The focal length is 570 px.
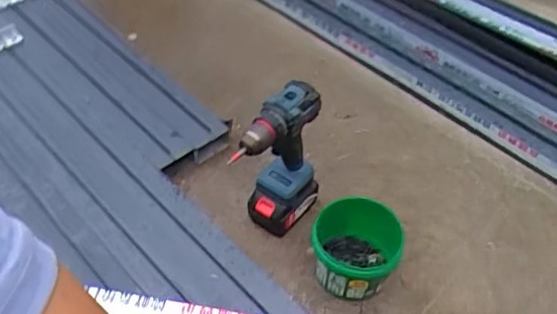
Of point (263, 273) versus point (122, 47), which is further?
point (122, 47)

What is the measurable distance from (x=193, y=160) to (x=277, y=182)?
7.67 inches

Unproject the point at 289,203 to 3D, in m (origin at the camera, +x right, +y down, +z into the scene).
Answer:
(0.018, 0.075, 0.920)

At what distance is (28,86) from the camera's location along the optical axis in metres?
1.06

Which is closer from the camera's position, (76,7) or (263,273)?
(263,273)

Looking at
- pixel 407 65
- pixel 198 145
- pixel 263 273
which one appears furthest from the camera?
pixel 407 65

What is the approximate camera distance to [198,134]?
1.04 metres

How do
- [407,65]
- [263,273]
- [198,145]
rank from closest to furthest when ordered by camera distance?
[263,273], [198,145], [407,65]

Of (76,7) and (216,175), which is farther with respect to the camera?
(76,7)

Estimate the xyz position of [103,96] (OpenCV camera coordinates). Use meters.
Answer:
(-0.329, -0.113, 1.067)

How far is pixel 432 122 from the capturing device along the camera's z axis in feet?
3.73

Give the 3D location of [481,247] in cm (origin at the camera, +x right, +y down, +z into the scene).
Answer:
(34.1, 15.2, 95.1)

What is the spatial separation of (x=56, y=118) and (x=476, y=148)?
0.78 meters

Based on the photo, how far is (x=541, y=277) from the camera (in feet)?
2.98

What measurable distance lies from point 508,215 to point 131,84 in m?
0.74

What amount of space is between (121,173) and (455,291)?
588mm

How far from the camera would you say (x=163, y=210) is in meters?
0.91

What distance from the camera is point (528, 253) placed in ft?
3.09

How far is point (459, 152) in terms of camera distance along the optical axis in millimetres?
1086

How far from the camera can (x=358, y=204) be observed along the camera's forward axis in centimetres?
87.2

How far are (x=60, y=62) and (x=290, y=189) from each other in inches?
21.59

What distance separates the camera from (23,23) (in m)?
1.16

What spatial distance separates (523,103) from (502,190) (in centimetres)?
16.4
